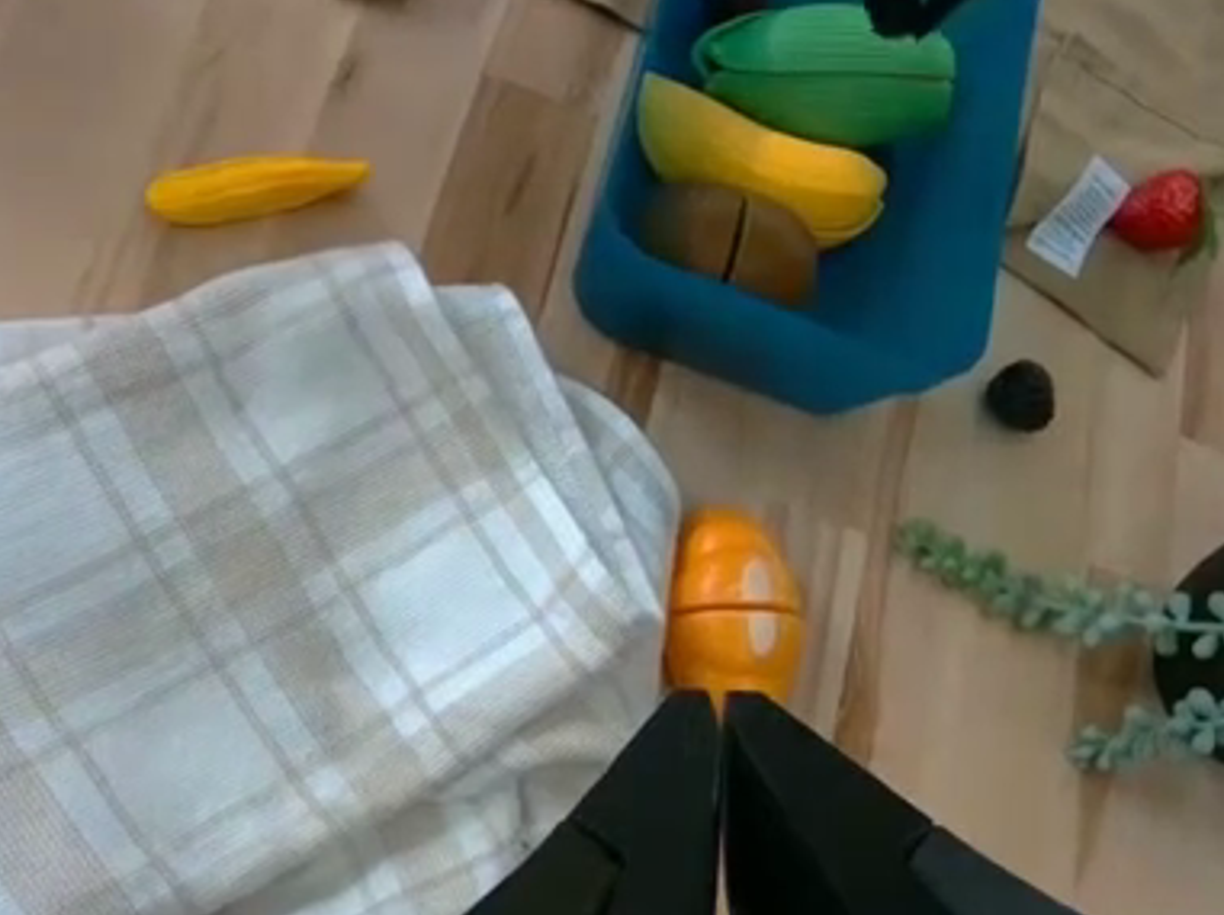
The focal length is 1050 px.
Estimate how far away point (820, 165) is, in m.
0.349
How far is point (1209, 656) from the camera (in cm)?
34.9
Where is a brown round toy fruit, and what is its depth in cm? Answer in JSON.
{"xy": [721, 232], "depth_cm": 31.8}
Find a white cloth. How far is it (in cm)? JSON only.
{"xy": [136, 640], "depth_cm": 26.3}
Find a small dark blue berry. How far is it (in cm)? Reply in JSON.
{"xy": [1023, 390], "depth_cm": 38.5}
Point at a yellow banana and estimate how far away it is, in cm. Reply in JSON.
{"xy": [708, 142], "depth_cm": 34.2}
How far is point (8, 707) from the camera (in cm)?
24.7
